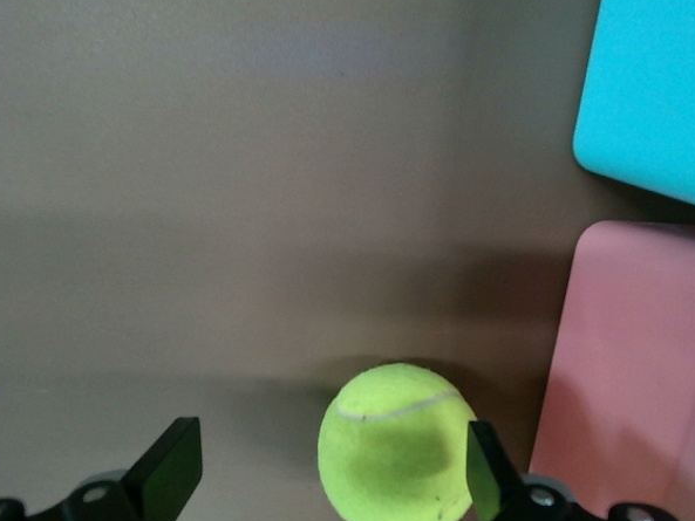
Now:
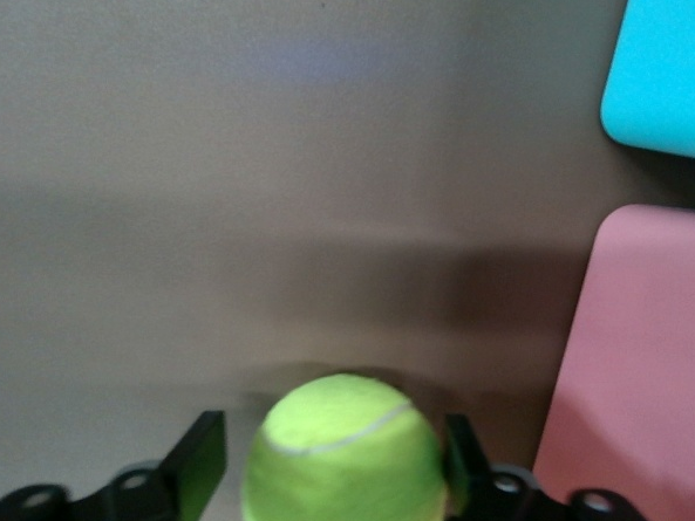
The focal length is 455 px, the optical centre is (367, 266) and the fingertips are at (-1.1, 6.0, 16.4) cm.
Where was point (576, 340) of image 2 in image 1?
[565, 329]
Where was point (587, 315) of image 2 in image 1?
[572, 309]
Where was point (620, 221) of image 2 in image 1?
[594, 235]
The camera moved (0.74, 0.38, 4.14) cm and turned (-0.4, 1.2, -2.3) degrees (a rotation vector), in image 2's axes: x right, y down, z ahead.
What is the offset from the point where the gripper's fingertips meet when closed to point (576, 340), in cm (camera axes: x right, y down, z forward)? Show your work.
Same point in image 1: (565, 329)
Lens distortion: small
Without the rotation = (565, 329) rotated by (0.4, -1.2, 2.3) degrees = (551, 333)
Parallax in x = 551 − 576 = -25 px
Pixels from centre = 551 − 367 = 184 px
Depth = (focal length × move right − pixels from centre × move ahead) ÷ parallax = (455 × 0.74 − 184 × 4.14) ÷ (-25) = (336.7 − 761.76) ÷ (-25) = -425.06 ÷ (-25) = 17.0 cm
Right of the camera = (x − centre x) × depth ÷ focal length = (576 − 367) × 17.0 ÷ 455 = 7.8 cm
Down from the camera = (y − centre y) × depth ÷ focal length = (340 − 266) × 17.0 ÷ 455 = 2.8 cm
Offset = (right, down, depth) − fingertips = (7.8, 2.8, 17.0) − (-1.1, 6.0, 16.4) = (8.9, -3.2, 0.6) cm
Would closing now pinch that exact spot? no
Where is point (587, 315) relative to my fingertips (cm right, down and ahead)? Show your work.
Same point in image 1: (572, 309)
Lens distortion: small
Without the rotation = (572, 309) rotated by (0.4, -1.2, 2.3) degrees = (559, 313)
Parallax in x = 559 − 587 = -28 px
Pixels from centre = 559 − 367 = 192 px
Depth = (focal length × move right − pixels from centre × move ahead) ÷ parallax = (455 × 0.74 − 192 × 4.14) ÷ (-28) = (336.7 − 794.88) ÷ (-28) = -458.18 ÷ (-28) = 16.4 cm
Right of the camera = (x − centre x) × depth ÷ focal length = (587 − 367) × 16.4 ÷ 455 = 7.9 cm
Down from the camera = (y − centre y) × depth ÷ focal length = (315 − 266) × 16.4 ÷ 455 = 1.8 cm
Offset = (right, down, depth) − fingertips = (7.9, 1.8, 16.4) − (-1.1, 6.0, 16.4) = (9.0, -4.2, 0.0) cm
Would closing now pinch that exact spot? no
